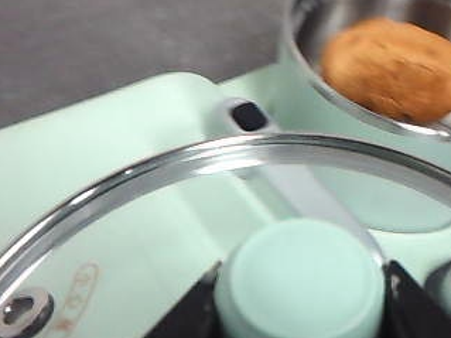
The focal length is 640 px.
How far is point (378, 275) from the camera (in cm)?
10.9
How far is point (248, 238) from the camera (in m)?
0.116
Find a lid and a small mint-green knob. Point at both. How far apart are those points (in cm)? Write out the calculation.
Lid: pixel (95, 306), depth ≈ 30.0 cm
Small mint-green knob: pixel (299, 289), depth ≈ 10.8 cm
Difference in the image plane ≈ 11.0 cm
Depth difference = 30.0 - 10.8 = 19.2 cm
Straight-line distance = sqrt(difference in the image plane^2 + depth difference^2) = sqrt(11.0^2 + 19.2^2) = 22.1 cm
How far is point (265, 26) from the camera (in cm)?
58.9
